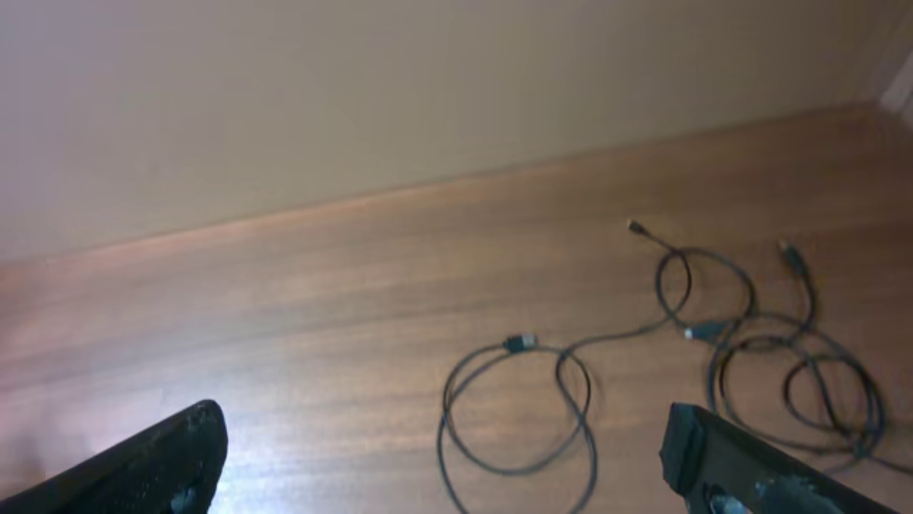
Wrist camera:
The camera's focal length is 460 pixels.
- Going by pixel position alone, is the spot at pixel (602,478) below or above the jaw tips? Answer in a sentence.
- The spot at pixel (602,478) appears below the jaw tips in the photo.
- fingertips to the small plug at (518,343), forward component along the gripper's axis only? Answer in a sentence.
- Only counting the approach direction, the small plug at (518,343) is forward of the fingertip plane by 0.346m.
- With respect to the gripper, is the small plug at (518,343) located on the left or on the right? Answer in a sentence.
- The small plug at (518,343) is positioned to the gripper's right.
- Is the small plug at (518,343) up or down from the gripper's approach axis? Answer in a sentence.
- In the end effector's frame, pointing straight at the small plug at (518,343) requires the gripper to move down.
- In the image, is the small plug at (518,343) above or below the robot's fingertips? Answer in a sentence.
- The small plug at (518,343) appears above the robot's fingertips in the image.
